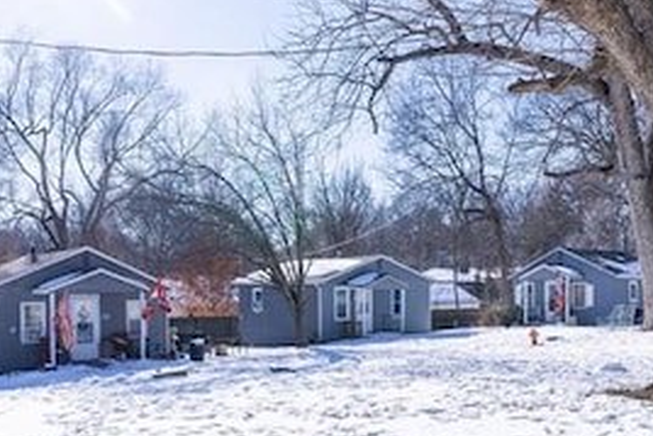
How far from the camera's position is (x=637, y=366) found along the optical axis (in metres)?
8.71

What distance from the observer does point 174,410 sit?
7.92 m

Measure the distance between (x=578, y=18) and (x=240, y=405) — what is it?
5083mm

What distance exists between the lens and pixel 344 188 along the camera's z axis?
47.6 meters

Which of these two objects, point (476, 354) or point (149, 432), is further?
point (476, 354)

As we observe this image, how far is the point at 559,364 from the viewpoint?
963 cm

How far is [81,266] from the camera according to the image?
2300cm

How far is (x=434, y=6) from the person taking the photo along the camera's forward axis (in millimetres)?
10667

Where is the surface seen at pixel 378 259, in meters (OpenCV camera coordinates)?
(2.31, 1.90, 30.95)

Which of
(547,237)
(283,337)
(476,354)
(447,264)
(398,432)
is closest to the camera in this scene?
(398,432)

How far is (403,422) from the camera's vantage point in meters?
5.89

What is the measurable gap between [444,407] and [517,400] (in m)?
0.74

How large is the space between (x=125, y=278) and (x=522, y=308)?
1931 centimetres

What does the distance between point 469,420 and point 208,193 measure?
86.6ft

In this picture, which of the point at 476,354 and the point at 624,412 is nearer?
the point at 624,412

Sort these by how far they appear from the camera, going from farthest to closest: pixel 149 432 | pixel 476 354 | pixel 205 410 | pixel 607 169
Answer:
pixel 607 169
pixel 476 354
pixel 205 410
pixel 149 432

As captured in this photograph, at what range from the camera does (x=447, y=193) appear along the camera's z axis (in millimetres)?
38547

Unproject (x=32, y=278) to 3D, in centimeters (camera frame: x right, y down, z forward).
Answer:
(-858, 192, 2184)

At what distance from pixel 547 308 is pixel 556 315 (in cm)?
67

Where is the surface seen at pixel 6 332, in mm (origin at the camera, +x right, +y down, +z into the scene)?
(-9142, 3398, 21149)

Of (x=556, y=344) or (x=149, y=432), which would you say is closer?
(x=149, y=432)

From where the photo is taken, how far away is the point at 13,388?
15000 mm

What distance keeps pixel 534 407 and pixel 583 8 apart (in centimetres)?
345
